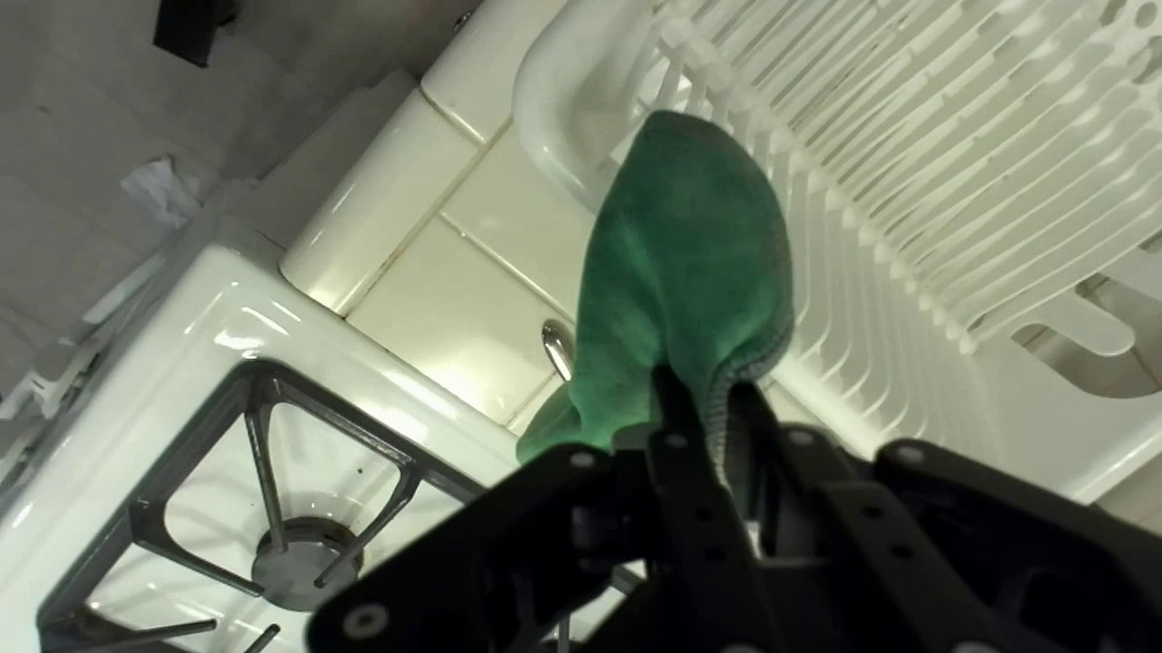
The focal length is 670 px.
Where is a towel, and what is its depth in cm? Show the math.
Pixel: (685, 245)
Edges: (581, 280), (785, 351)
Apparent size = sqrt((785 - 581)**2 + (351 - 280)**2) = 216 px
Real size ~ 5.0 cm
Depth = focal length * real size / apparent size = 670 * 5.0 / 216 = 15.5 cm
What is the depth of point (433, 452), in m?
0.415
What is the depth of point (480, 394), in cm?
39.5
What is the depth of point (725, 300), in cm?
14.5
